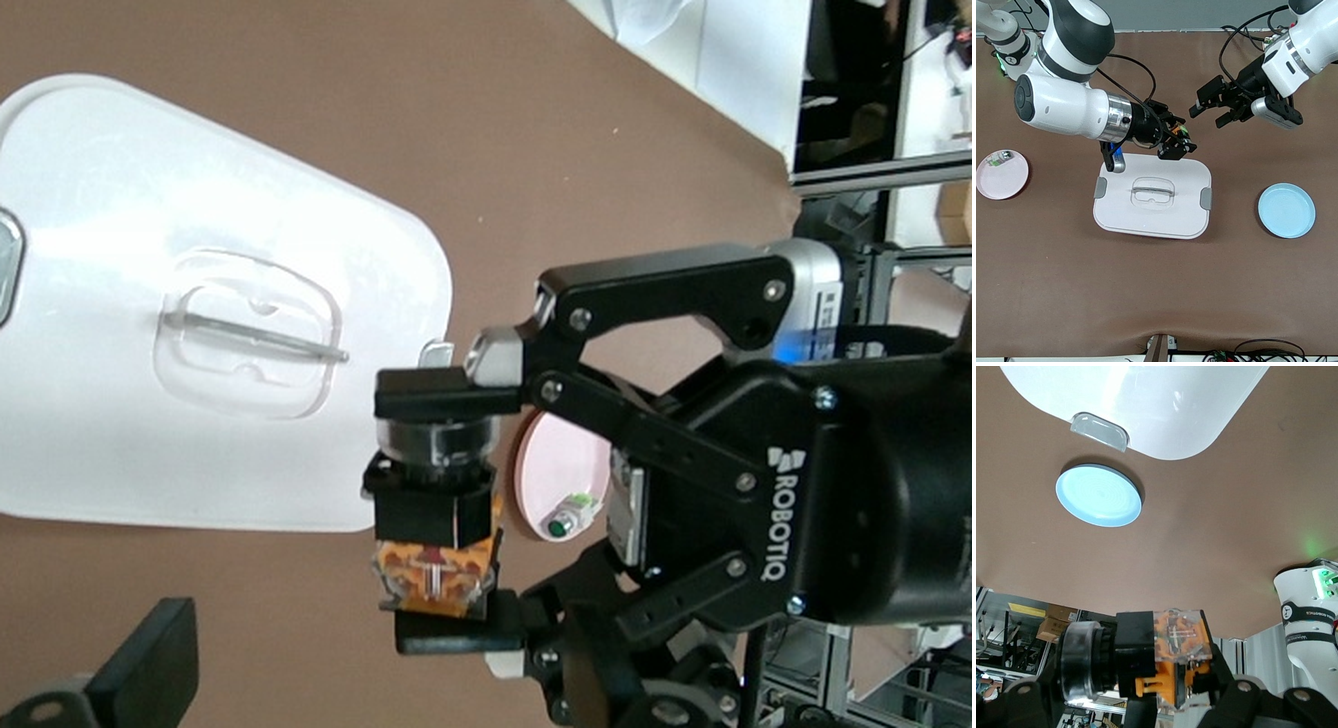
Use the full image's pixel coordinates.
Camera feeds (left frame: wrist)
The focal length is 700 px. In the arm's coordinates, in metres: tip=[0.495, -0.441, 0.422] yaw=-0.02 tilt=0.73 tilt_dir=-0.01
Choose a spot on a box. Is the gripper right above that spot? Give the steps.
Box: at (109, 355)
Where the gripper would land: (60, 475)
Error right in the image ≈ 0.028 m
Error up in the image ≈ 0.062 m
Image right, in the arm's axes = (cos(yaw), sin(yaw)) = (cos(-0.02), sin(-0.02)) = (1.000, -0.020)
Image up, in the arm's axes = (-sin(yaw), cos(yaw)) = (0.020, 1.000)
Move = error right × image right + error up × image up = 0.028 × (1.000, -0.020) + 0.062 × (0.020, 1.000) = (0.029, 0.061) m
New position = tip + move = (0.495, -0.441) + (0.029, 0.061) = (0.524, -0.380) m
Distance to move = √(0.029² + 0.061²) = 0.068 m
Lined up (within 0.02 m)? 0.068 ≥ 0.02, so no
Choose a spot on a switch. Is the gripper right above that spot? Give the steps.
Switch: at (435, 547)
Where the gripper would land: (60, 475)
Error right in the image ≈ 0.043 m
Error up in the image ≈ 0.008 m (measured in the arm's xy plane; from this camera angle, the point appears below the landing spot)
Image right, in the arm's axes = (cos(yaw), sin(yaw)) = (cos(-0.02), sin(-0.02)) = (1.000, -0.020)
Image up, in the arm's axes = (-sin(yaw), cos(yaw)) = (0.020, 1.000)
Move = error right × image right + error up × image up = 0.043 × (1.000, -0.020) + 0.008 × (0.020, 1.000) = (0.043, 0.007) m
New position = tip + move = (0.495, -0.441) + (0.043, 0.007) = (0.538, -0.434) m
Distance to move = √(0.043² + 0.007²) = 0.044 m
Lined up (within 0.02 m)? 0.044 ≥ 0.02, so no
